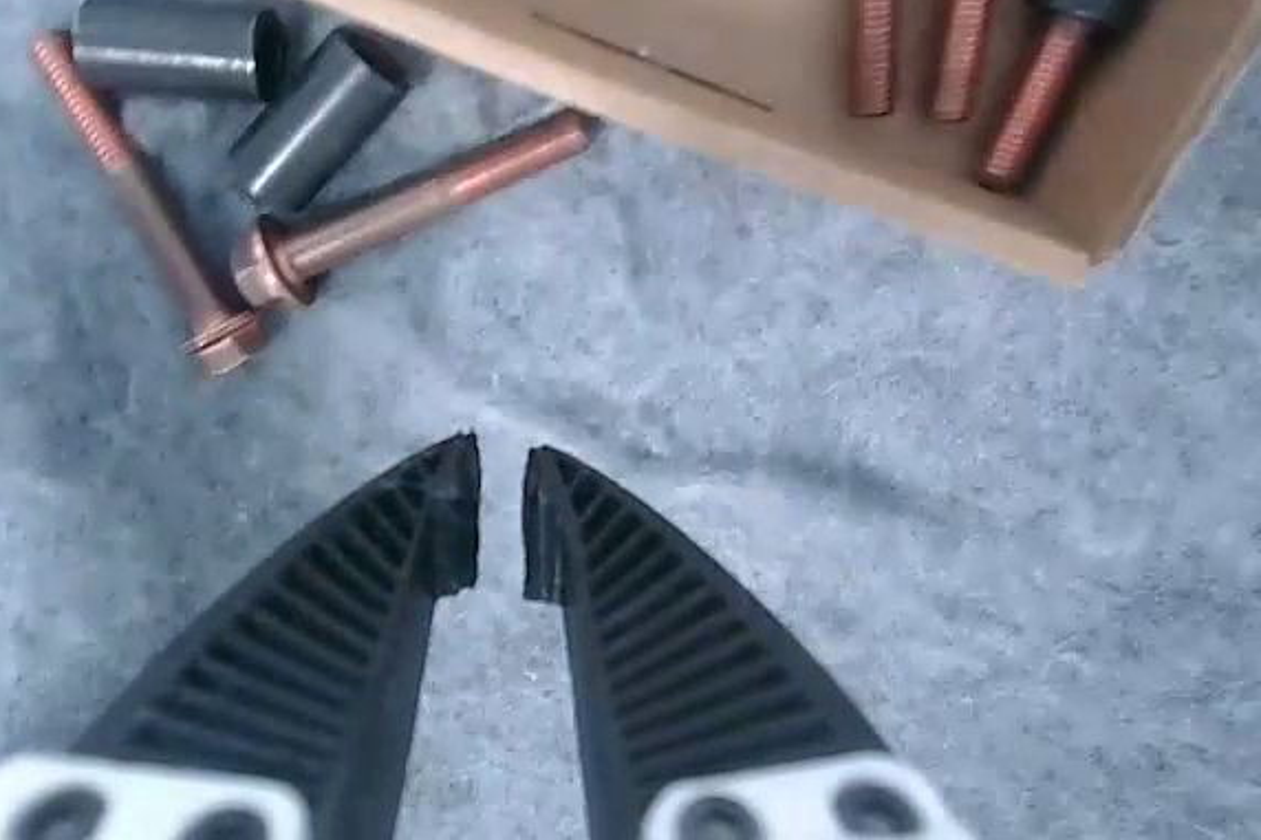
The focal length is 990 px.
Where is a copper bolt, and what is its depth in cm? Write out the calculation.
Pixel: (225, 338)
Opposite edges: (37, 65), (240, 362)
Span in the image = sqrt((240 - 37)^2 + (362 - 65)^2) = 360 px
Physical span: about 7.4 cm
Distance = focal length * physical span / span in the image = 990 * 7.4 / 360 = 20.4 cm
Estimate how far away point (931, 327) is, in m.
0.20
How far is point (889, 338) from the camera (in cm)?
20.6
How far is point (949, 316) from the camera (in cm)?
20.4
